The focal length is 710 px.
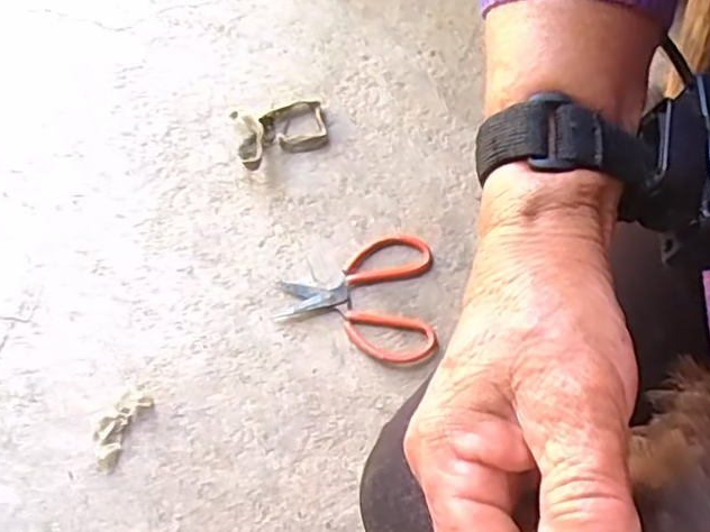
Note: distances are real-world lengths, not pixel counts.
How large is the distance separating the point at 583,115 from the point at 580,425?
0.351ft

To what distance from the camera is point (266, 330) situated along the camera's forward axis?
0.743 metres

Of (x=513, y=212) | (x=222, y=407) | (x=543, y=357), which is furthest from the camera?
(x=222, y=407)

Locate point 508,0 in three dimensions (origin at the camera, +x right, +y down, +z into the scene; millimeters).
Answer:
(56, -98, 257)

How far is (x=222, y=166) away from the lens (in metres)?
0.791

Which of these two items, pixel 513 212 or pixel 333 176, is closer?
pixel 513 212

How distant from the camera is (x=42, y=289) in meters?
0.755

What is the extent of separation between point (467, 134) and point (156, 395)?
44.4 centimetres

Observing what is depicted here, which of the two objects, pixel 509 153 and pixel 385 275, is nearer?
pixel 509 153

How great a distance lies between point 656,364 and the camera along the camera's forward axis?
32.2 cm

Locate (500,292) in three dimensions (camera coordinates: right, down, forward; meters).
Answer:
(0.046, 0.008, 0.219)

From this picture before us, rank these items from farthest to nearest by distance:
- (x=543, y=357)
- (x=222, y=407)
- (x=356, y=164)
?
(x=356, y=164)
(x=222, y=407)
(x=543, y=357)

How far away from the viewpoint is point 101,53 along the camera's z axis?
81.5 centimetres

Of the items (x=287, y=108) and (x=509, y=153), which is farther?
(x=287, y=108)

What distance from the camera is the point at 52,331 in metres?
0.744

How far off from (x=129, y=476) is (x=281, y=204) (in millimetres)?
317

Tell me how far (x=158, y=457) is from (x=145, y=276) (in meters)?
0.187

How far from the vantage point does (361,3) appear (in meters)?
0.850

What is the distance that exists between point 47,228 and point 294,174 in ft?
0.883

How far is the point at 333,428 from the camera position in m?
0.715

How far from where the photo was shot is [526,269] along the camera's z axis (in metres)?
0.218

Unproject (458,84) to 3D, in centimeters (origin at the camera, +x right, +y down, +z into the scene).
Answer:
(12.2, -21.3, 82.4)

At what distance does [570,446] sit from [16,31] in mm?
842
